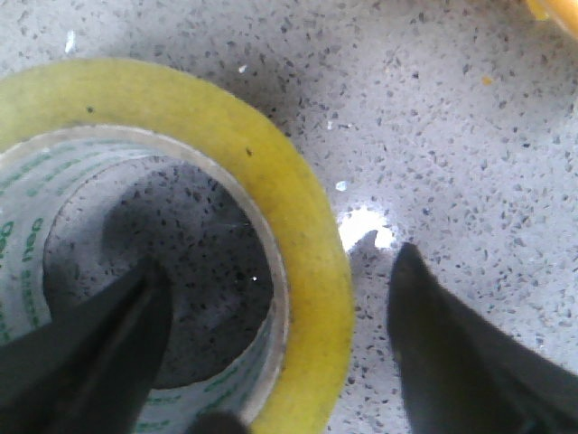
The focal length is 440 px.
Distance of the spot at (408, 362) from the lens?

100 mm

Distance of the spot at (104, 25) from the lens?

145 mm

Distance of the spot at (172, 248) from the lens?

146 mm

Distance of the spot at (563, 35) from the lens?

148 mm

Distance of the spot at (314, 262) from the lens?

99 mm

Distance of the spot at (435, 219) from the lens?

148 mm

